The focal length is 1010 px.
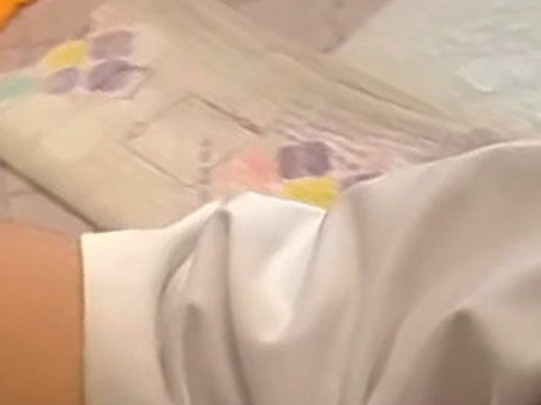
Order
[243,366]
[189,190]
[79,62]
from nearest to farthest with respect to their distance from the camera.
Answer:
[243,366]
[189,190]
[79,62]

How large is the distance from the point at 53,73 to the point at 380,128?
1.930 ft

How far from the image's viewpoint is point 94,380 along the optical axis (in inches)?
12.52

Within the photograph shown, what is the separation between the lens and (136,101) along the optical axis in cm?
167.9

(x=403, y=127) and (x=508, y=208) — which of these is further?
(x=403, y=127)

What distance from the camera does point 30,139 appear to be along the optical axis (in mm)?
1591

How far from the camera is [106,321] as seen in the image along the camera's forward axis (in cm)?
32.3

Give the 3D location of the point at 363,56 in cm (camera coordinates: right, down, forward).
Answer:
(15.2, -23.7, 164.6)

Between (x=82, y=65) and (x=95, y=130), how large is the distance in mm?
237

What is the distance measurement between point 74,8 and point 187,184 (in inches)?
26.59

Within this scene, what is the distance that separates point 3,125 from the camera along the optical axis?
1.636 metres

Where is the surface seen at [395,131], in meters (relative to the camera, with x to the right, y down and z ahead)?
(0.196, -0.111, 1.581)

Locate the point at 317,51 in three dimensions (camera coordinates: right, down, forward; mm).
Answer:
(82, -261, 1766)

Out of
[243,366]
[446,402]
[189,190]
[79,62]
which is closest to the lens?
[446,402]

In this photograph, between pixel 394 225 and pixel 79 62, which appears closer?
pixel 394 225

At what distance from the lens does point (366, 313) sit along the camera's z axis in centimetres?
31.3

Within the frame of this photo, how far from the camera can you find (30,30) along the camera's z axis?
2017mm

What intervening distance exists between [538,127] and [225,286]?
1.308 metres

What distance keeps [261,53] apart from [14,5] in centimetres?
51.9

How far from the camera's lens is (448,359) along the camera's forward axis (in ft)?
0.923

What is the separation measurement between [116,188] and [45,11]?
67.5cm

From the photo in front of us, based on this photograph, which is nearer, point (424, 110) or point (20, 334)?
point (20, 334)

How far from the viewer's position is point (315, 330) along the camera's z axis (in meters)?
0.315
